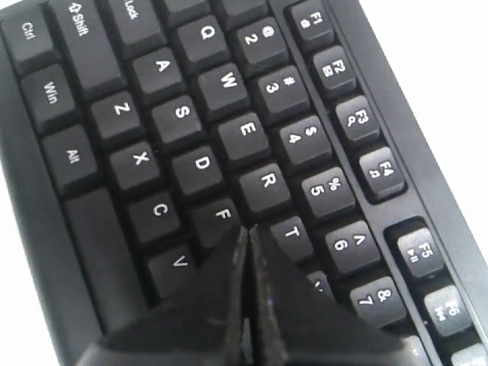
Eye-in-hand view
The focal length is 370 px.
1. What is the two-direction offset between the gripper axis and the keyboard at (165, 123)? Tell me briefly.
Move the gripper 28 millimetres to the left and 42 millimetres up.
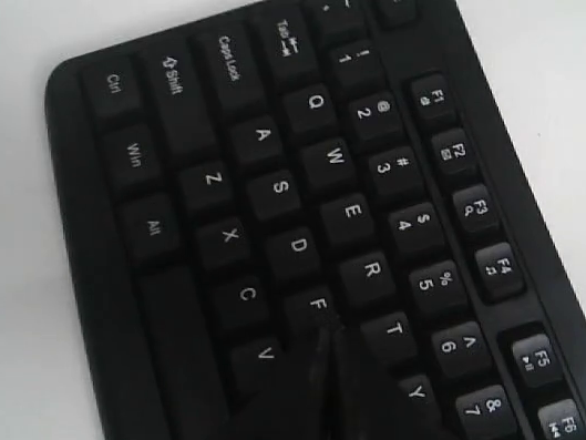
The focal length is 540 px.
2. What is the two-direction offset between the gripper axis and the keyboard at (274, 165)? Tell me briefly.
Move the gripper 16 millimetres to the left and 37 millimetres up.
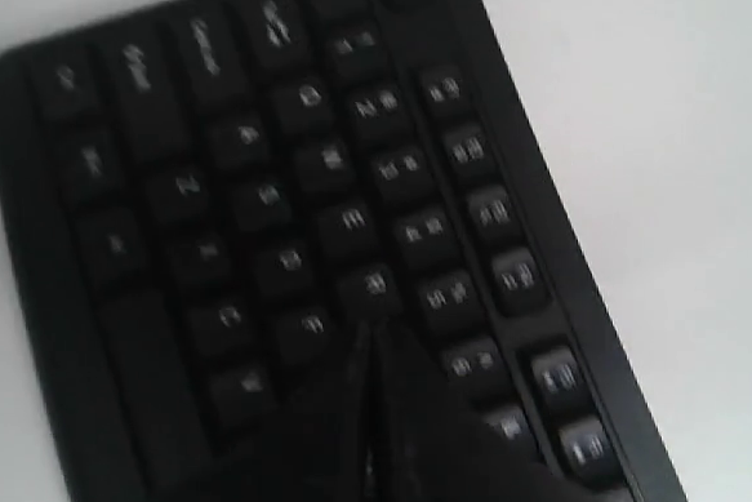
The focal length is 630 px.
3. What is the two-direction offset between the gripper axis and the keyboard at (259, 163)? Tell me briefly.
Move the gripper 29 millimetres to the left and 29 millimetres up.
